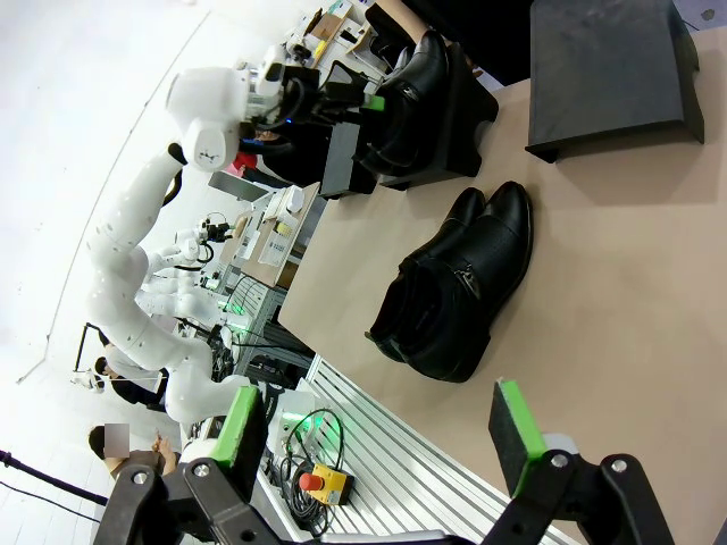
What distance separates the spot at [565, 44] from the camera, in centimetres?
Around 40.1 centimetres.

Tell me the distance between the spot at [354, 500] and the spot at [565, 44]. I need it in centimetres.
It comes to 88.3 centimetres.

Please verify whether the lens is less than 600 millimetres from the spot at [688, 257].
yes

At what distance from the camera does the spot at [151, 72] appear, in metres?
About 4.309 metres.

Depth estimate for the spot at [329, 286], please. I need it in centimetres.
That's 98.2 centimetres.

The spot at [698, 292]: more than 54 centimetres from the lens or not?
no

